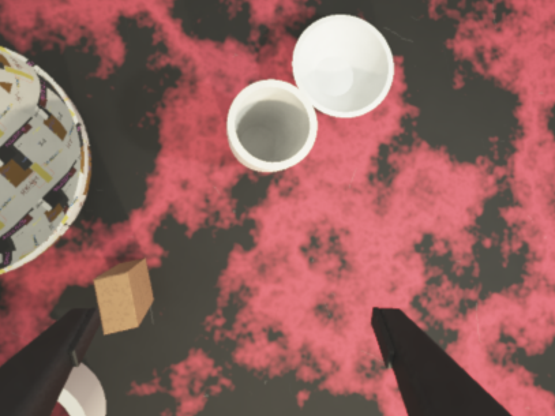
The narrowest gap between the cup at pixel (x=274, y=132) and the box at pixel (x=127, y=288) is 0.110 m.
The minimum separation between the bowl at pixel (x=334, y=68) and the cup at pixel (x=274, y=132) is 0.022 m.
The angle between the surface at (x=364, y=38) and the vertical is 35 degrees.
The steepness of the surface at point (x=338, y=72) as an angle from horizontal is 0 degrees.
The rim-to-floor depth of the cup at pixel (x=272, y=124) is 0.080 m.
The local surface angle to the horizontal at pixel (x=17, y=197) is 0 degrees.
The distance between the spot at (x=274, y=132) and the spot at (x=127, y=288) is 0.184 m.
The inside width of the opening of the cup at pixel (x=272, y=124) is 0.054 m.
